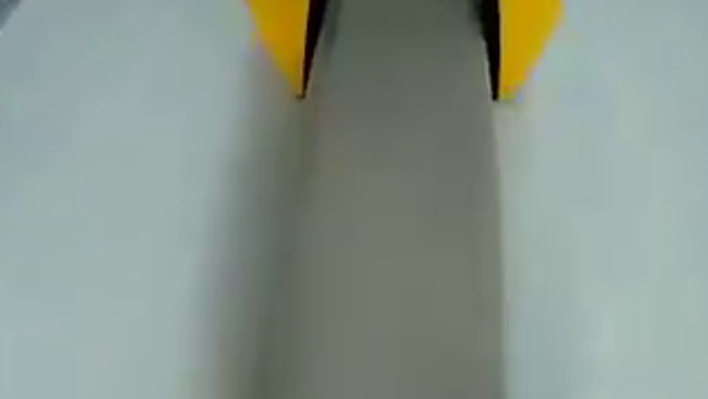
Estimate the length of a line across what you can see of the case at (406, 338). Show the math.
Physical span ≈ 5.2 cm
Edges: (278, 338), (502, 338)
Span in the image = 502 - 278 = 224 px
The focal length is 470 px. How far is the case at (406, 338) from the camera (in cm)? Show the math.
Distance = focal length * physical span / span in the image = 470 * 5.2 / 224 = 10.9 cm
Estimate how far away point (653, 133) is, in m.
0.165
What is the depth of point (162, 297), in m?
0.138
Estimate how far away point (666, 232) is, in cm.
14.9
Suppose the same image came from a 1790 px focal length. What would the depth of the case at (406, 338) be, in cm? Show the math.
Distance = focal length * physical span / span in the image = 1790 * 5.2 / 224 = 41.6 cm
